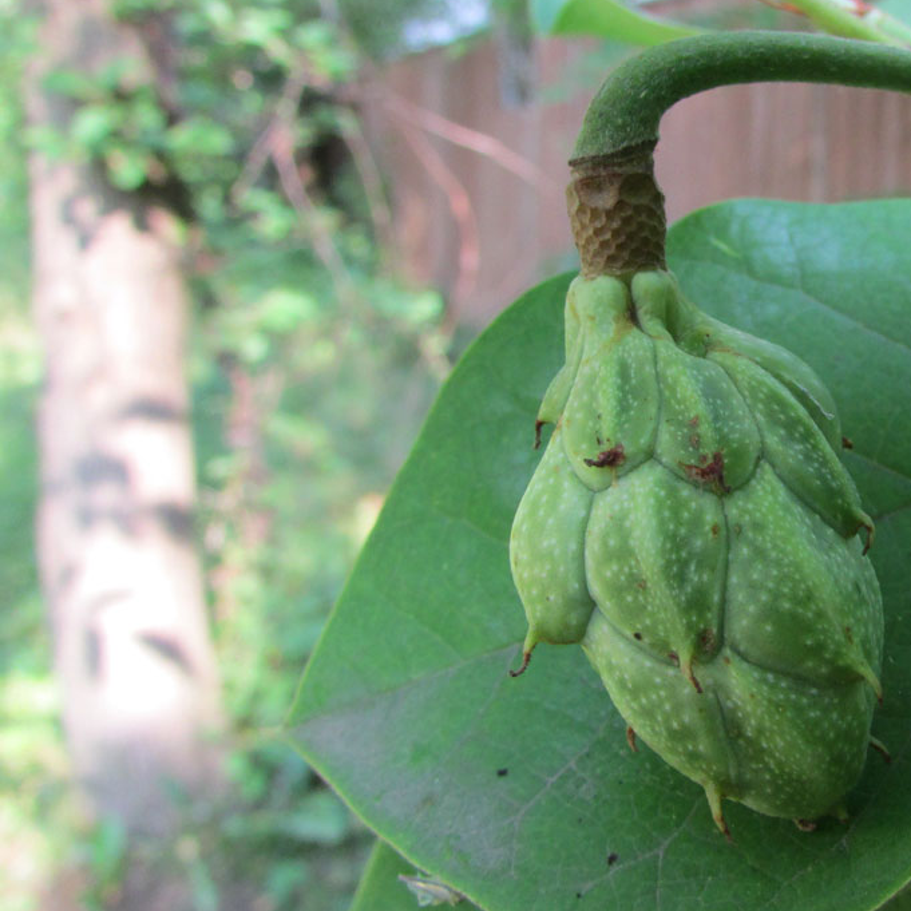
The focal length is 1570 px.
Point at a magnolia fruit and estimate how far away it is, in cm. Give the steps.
Position in the image: (704, 547)
Edge pixels: (603, 274), (804, 824)
Size in pixels = sqrt((804 - 603)^2 + (824 - 274)^2) = 586 px
Actual size: about 5.6 cm
Depth = focal length * actual size / size in pixels = 1570 * 5.6 / 586 = 15.0 cm
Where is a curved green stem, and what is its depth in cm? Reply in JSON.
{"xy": [875, 70], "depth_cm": 15.8}
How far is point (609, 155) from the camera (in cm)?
15.6
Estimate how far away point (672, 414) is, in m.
0.15
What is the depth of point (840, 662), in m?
0.15
